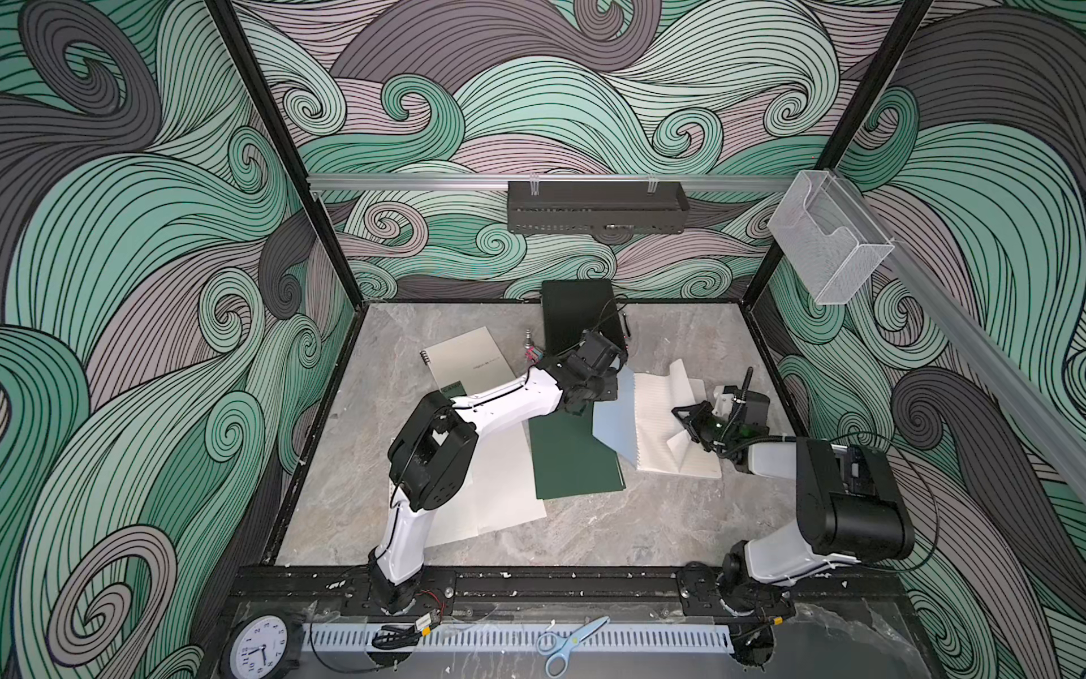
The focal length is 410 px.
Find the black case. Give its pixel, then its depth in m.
(571, 307), 1.166 m
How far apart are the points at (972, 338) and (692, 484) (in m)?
0.523
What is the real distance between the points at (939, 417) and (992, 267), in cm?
25.4
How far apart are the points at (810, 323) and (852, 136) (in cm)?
41.8
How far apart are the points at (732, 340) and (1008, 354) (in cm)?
57.6
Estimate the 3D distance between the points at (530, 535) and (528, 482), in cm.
11.3
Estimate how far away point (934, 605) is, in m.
0.699
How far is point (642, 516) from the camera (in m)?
0.845
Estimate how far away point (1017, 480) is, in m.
0.582
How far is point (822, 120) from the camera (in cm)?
87.6
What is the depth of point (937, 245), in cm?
69.6
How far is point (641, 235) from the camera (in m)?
1.117
